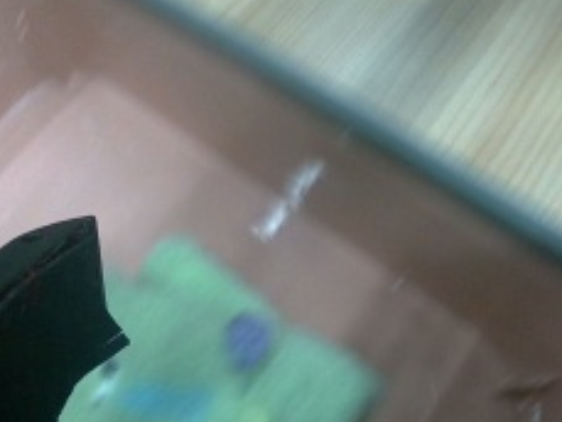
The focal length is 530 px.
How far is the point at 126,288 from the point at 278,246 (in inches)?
2.53

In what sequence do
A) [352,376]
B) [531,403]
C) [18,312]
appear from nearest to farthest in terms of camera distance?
1. [18,312]
2. [352,376]
3. [531,403]

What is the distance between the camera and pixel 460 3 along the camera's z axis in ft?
0.793

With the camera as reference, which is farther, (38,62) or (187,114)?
(38,62)

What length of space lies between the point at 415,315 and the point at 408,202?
0.063 m

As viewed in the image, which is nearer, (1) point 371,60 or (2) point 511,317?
(2) point 511,317

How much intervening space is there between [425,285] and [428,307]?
12mm

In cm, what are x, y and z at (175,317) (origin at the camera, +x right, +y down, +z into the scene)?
(-3.2, 3.2, 16.1)

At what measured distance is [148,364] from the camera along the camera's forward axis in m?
0.156

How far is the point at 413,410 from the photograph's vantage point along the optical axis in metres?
0.182

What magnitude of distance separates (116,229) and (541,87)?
7.40 inches

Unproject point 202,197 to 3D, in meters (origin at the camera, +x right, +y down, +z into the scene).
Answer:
(-0.032, -0.005, 0.222)

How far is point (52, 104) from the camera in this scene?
0.246 m

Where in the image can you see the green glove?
[204, 420]

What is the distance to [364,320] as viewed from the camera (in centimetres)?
19.5

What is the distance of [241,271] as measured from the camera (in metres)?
0.209

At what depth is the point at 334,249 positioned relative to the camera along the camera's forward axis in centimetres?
20.6

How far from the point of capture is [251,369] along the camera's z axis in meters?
0.154
